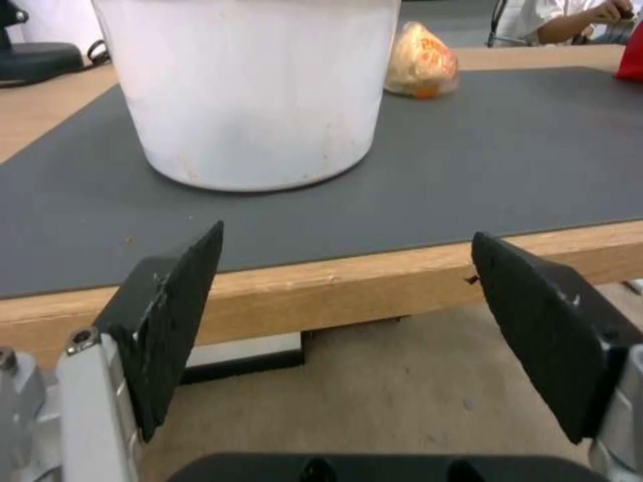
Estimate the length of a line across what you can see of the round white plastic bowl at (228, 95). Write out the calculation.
True size ≈ 17.4 cm
Opposite edges: (125, 95), (381, 95)
Apparent size = 381 - 125 = 256 px
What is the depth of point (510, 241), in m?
0.189
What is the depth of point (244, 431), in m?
0.975
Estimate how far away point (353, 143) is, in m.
0.234
